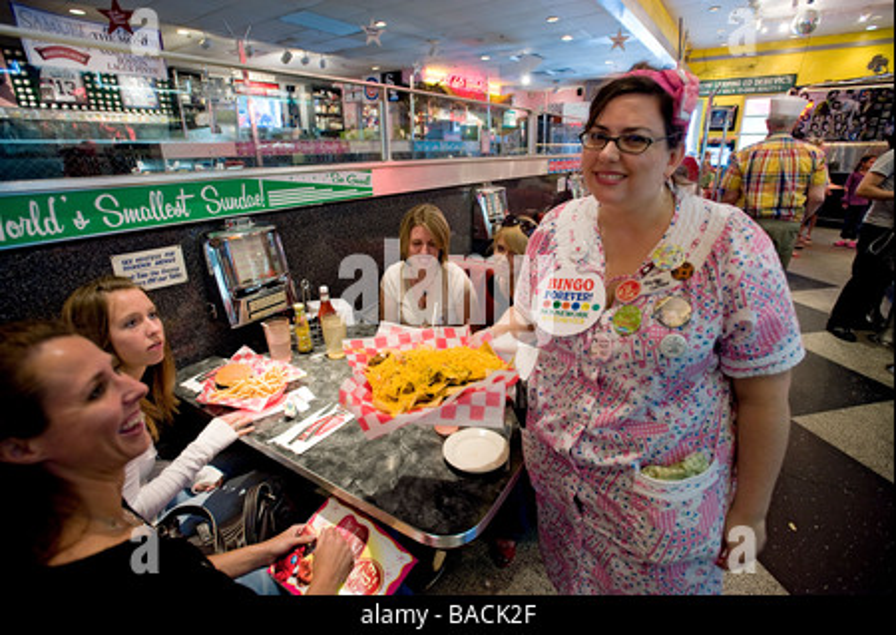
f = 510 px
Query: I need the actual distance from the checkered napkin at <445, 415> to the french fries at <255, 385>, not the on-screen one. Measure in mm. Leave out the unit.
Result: 521
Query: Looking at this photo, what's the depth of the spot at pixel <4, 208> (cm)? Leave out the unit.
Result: 104.1
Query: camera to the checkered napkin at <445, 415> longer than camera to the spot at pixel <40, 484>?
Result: Yes
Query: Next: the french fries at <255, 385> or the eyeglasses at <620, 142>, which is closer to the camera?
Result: eyeglasses
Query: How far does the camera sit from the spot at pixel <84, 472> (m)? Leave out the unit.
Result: 0.688
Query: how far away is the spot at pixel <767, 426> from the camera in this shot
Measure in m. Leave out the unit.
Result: 0.743
